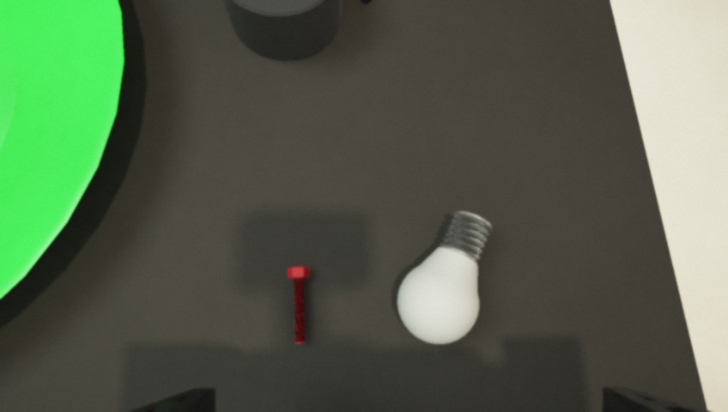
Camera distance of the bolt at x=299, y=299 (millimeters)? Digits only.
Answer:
143
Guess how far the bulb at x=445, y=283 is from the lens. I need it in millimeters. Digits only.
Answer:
128
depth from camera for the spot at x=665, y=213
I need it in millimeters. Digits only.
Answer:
165
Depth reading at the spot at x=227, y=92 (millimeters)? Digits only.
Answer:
164
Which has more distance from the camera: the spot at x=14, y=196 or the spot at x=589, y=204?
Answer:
spot at x=589, y=204
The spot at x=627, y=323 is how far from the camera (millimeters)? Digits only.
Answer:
154
